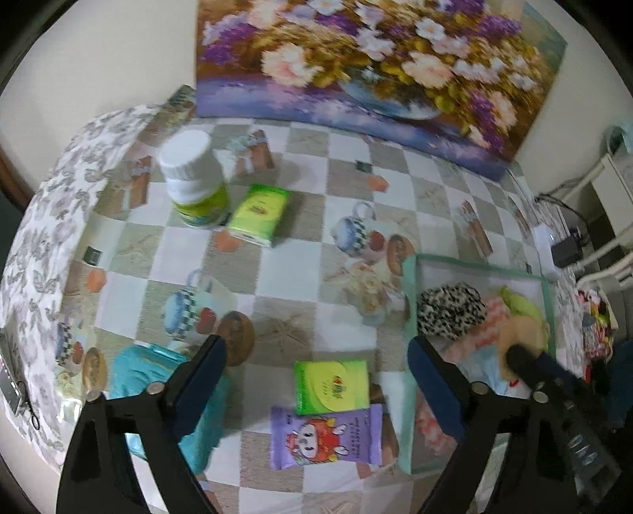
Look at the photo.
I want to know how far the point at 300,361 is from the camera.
Along the camera's viewing axis, the point at 300,361 is 22 cm out.
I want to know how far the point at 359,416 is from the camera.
Along the camera's viewing axis, the point at 359,416 is 19 cm out.
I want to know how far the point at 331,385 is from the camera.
Along the camera's viewing axis, the point at 331,385 is 19 cm out.
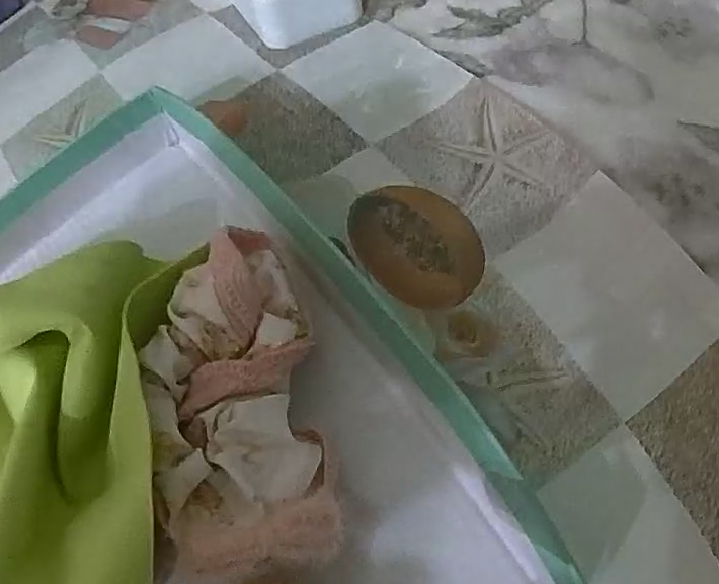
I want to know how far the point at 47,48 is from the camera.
Along the camera's viewing axis, the point at 47,48 is 31 cm out.
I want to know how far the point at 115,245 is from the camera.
Along the camera's viewing axis, the point at 115,245 is 19 cm out.
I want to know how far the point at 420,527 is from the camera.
Along the camera's viewing axis, the point at 420,527 is 16 cm out.
